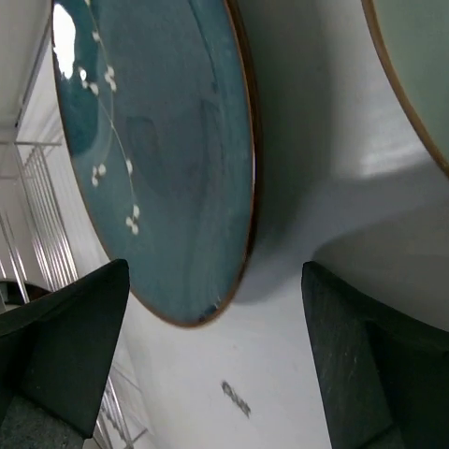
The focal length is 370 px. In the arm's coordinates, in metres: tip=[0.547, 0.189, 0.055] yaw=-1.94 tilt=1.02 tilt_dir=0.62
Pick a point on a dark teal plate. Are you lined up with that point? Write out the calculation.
Dark teal plate: pixel (152, 79)
Spot straight below the gripper: (233, 261)
Error right in the image ≈ -0.083 m
Error up in the image ≈ 0.071 m
Image right, in the arm's axes = (cos(yaw), sin(yaw)) = (cos(-1.94), sin(-1.94)) = (-0.361, -0.933)
Image up, in the arm's axes = (-sin(yaw), cos(yaw)) = (0.933, -0.361)
Move = error right × image right + error up × image up = -0.083 × (-0.361, -0.933) + 0.071 × (0.933, -0.361) = (0.096, 0.052) m
Target = tip + move = (0.547, 0.189) + (0.096, 0.052) = (0.643, 0.241) m
Length of the move = √(0.096² + 0.052²) = 0.109 m
Lined up (within 0.02 m)? 0.109 ≥ 0.02, so no
